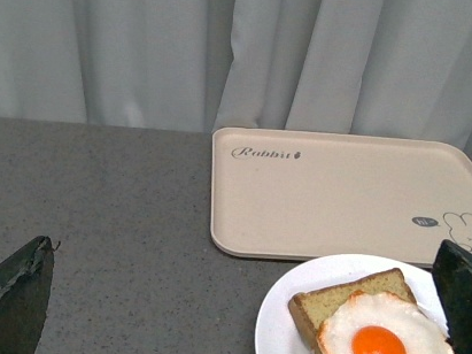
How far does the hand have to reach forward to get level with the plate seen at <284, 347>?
Approximately 17.0 centimeters
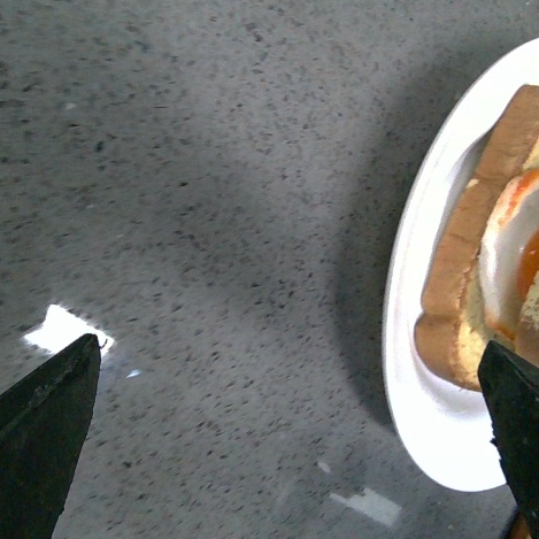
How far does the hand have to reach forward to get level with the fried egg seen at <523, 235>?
Approximately 9.9 centimeters
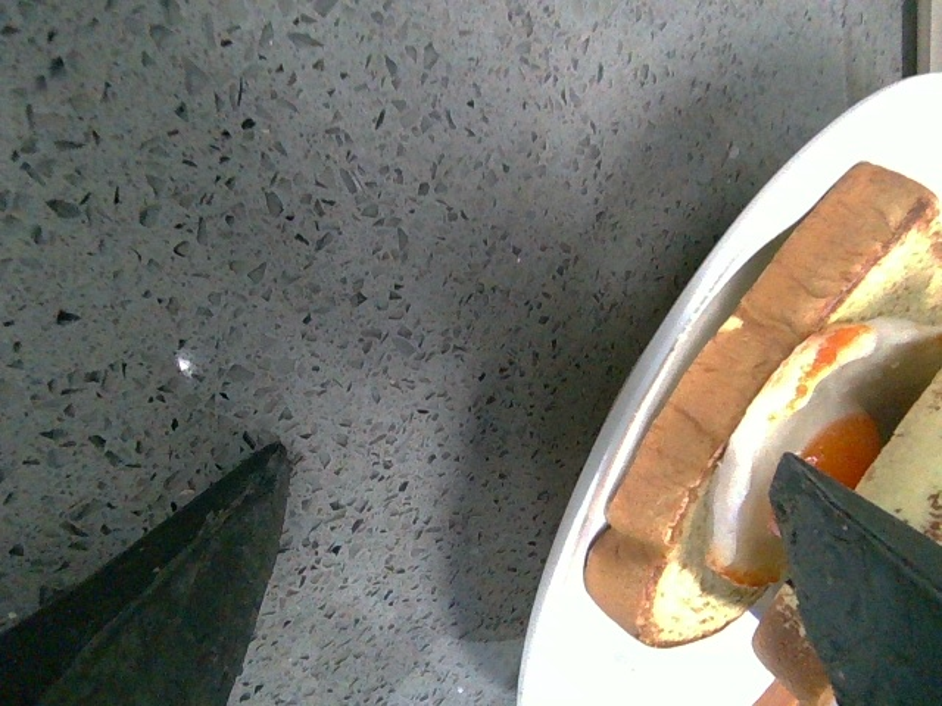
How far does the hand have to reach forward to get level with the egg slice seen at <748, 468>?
Approximately 2.6 centimeters
